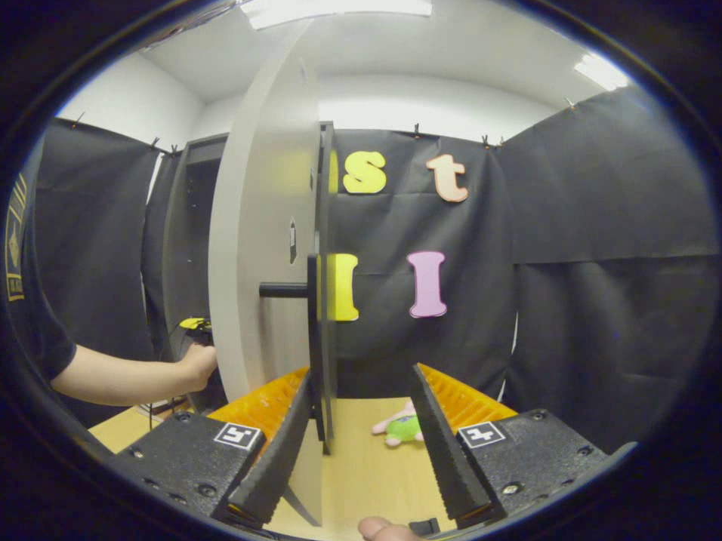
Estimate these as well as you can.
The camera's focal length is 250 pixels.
- what depth is the spot at (x=359, y=364) at
(Unit: millimetres) Number only.
= 944
- Which is farther from the spot the photo was taken from, the spot at (x=272, y=393) or the spot at (x=391, y=213)?
= spot at (x=391, y=213)
- How much distance separates the camera from the spot at (x=400, y=211) in millimetres? Number only.
= 985
- Depth to the spot at (x=346, y=93), please. (Unit: millimetres) Number only.
= 996
